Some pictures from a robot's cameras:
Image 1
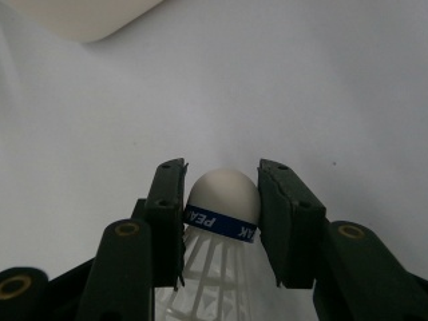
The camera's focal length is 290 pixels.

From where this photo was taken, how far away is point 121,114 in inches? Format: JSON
{"estimate_in": 6.6}

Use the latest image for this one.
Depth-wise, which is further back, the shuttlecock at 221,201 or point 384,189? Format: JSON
{"estimate": "point 384,189"}

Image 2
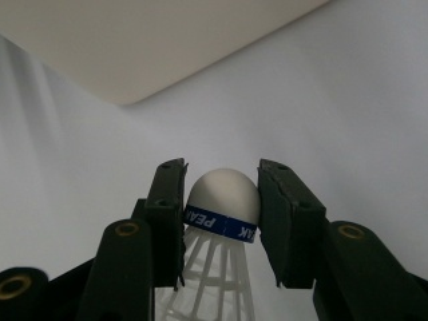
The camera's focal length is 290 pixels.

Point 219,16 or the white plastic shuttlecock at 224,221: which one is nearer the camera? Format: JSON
{"estimate": "white plastic shuttlecock at 224,221"}

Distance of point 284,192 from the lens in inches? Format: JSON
{"estimate_in": 3.1}

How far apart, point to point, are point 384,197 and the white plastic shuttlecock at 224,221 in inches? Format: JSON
{"estimate_in": 5.7}

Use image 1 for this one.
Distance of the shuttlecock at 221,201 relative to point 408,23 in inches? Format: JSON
{"estimate_in": 5.2}

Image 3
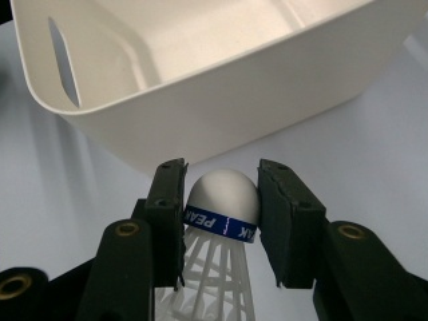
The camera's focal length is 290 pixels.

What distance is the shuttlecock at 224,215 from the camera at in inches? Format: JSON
{"estimate_in": 3.4}

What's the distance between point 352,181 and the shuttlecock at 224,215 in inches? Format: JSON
{"estimate_in": 8.5}

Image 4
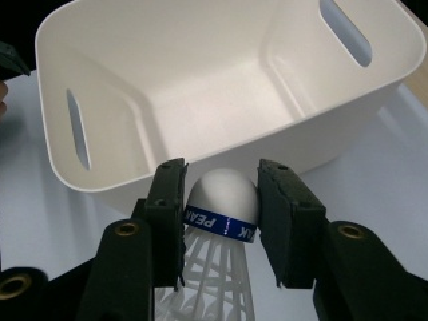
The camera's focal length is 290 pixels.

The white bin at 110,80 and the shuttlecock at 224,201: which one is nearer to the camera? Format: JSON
{"estimate": "shuttlecock"}

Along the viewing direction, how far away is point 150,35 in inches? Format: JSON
{"estimate_in": 11.7}

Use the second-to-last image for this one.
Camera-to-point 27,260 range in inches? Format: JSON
{"estimate_in": 10.5}

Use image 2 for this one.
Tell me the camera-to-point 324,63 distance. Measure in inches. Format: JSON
{"estimate_in": 8.3}

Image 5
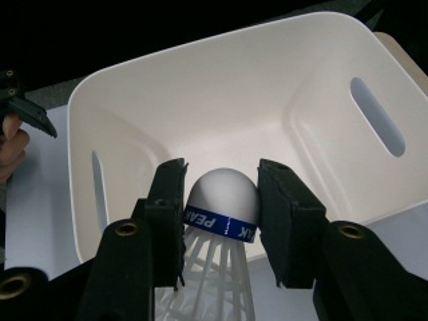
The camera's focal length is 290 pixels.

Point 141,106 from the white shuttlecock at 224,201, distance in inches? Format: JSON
{"estimate_in": 9.0}

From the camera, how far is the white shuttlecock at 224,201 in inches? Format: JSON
{"estimate_in": 3.4}

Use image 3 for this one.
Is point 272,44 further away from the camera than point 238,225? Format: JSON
{"estimate": true}

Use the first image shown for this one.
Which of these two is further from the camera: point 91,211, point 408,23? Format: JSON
{"estimate": "point 91,211"}

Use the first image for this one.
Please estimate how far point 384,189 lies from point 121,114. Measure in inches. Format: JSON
{"estimate_in": 5.6}

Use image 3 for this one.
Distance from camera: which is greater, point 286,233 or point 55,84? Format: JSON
{"estimate": "point 55,84"}

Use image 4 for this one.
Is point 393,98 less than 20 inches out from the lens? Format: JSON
{"estimate": true}

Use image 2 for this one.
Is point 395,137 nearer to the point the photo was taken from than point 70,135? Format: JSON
{"estimate": true}

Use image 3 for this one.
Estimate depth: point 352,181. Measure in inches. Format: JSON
{"estimate_in": 10.5}

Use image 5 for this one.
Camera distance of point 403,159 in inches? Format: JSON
{"estimate_in": 9.8}

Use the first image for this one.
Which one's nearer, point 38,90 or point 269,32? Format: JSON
{"estimate": "point 269,32"}

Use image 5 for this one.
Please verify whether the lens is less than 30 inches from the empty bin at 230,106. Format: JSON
{"estimate": true}

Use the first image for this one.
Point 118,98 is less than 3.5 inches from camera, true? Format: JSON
{"estimate": false}

